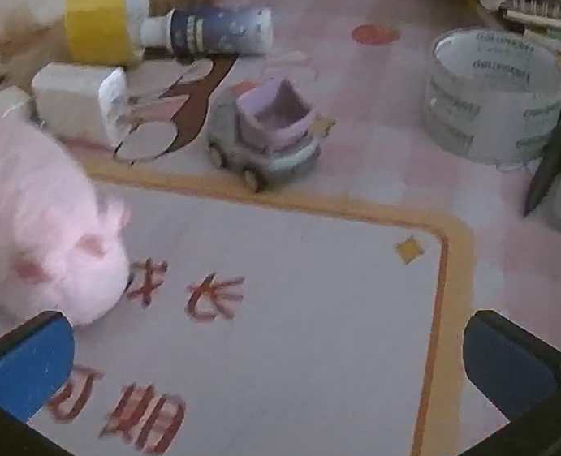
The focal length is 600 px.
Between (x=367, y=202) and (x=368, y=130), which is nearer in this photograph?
(x=367, y=202)

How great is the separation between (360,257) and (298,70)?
0.603 feet

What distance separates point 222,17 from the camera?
41.4 centimetres

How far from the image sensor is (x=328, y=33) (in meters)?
0.457

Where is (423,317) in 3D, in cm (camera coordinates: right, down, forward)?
(6.0, 3.9, 25.0)

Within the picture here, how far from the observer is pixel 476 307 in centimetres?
25.3

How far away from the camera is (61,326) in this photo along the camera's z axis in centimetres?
12.0

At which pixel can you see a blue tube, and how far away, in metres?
(206, 31), 0.416 metres

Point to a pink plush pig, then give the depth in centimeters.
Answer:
(13, 224), 21.1 centimeters

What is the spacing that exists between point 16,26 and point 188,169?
0.702ft

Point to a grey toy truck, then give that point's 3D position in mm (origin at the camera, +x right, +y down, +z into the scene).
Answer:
(268, 132), at (-6, -46, 292)

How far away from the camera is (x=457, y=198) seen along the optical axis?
0.307 m

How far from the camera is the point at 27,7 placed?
42.9 centimetres

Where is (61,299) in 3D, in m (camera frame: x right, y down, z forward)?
(-0.083, 0.028, 0.219)

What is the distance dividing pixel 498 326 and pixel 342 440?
0.109m

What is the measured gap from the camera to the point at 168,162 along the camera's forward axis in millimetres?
339

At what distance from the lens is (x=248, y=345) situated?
0.802ft

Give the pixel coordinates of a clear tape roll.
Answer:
(492,90)

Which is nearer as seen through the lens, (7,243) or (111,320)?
(7,243)

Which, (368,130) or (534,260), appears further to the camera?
(368,130)

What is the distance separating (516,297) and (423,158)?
0.108 m
